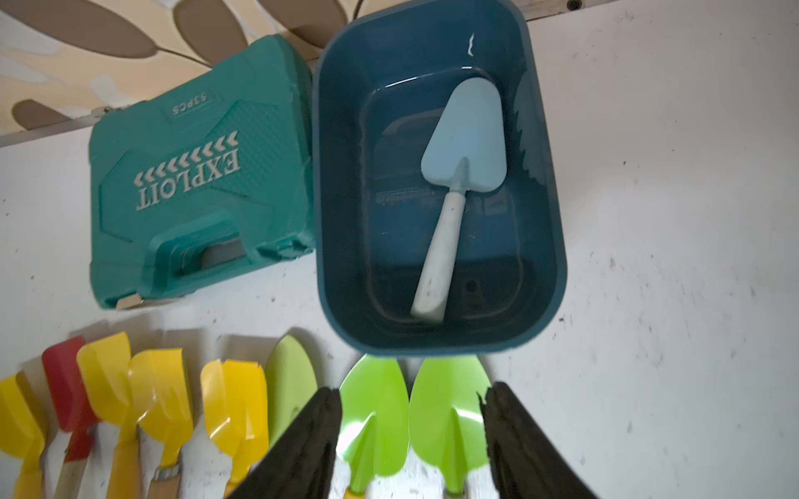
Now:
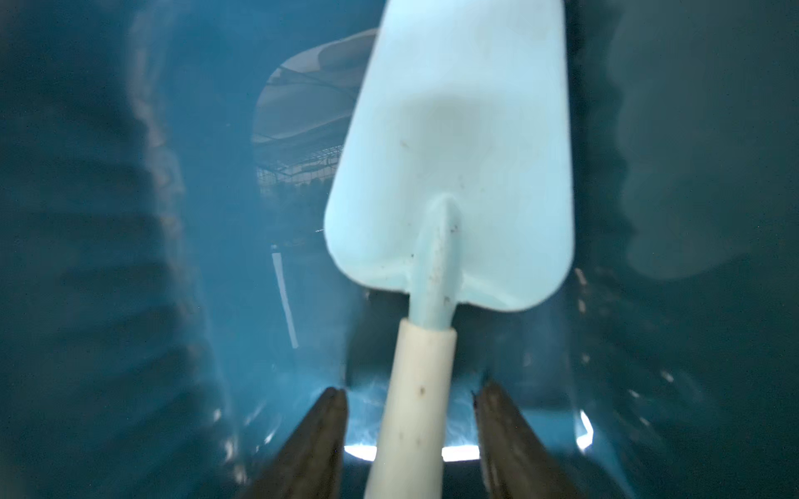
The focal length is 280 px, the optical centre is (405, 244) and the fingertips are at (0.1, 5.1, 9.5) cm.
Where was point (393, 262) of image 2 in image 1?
[442, 176]
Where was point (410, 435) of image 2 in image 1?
[447, 221]
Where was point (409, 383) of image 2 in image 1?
[448, 207]
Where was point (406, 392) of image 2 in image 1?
[447, 210]
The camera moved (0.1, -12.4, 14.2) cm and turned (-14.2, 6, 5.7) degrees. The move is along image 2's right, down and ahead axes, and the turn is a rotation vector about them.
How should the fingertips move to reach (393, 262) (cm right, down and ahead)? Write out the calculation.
In image 1: (442, 176)
Lens distortion: small, but non-square pixels can throw off triangulation
Depth ~ 8.7 cm
Right of the camera = (x - centre x) * depth / focal length = (393 - 405) * 8.7 / 280 = -0.4 cm
Down from the camera = (y - centre y) * depth / focal length = (262 - 244) * 8.7 / 280 = 0.6 cm
Offset = (right, down, depth) - fingertips = (-0.4, 0.6, 8.7) - (0.1, 5.1, 9.5) = (-0.5, -4.5, -0.8) cm
If I closed now, would that point be between the fingertips? no
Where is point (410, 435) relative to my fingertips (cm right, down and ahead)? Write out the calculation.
In image 1: (447, 221)
Lens distortion: small
Without the rotation = (447, 221) rotated by (14.2, -6, -5.7) degrees = (413, 146)
Shift in y = 146 - 435 = -289 px
Pixels from centre = 146 - 244 = -98 px
Depth = (focal length * move down - pixels from centre * move ahead) / shift = (280 * (-12.4) - (-98) * 14.2) / (-289) = (-3472 - (-1391.6)) / (-289) = -2080.4 / (-289) = 7.2 cm
Right of the camera ~ 0.1 cm
Down from the camera ~ 4.6 cm
Offset = (right, down, depth) - fingertips = (0.1, 4.6, 7.2) - (0.1, 5.1, 9.5) = (0.0, -0.5, -2.3) cm
If I closed now, would that point be between the fingertips? maybe
